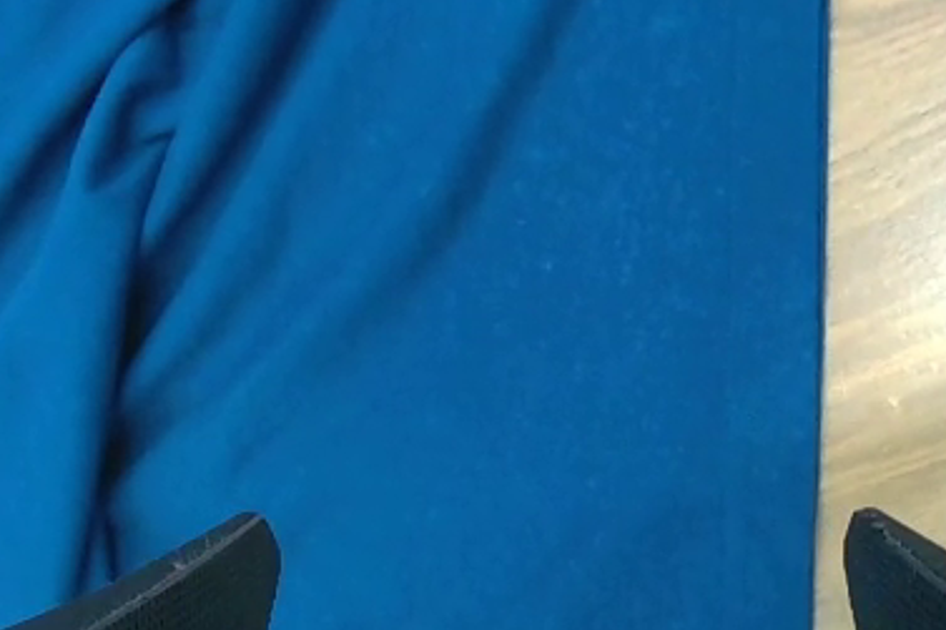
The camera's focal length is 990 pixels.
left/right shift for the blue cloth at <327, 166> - 8 centimetres left
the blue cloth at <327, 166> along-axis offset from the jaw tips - 19 centimetres
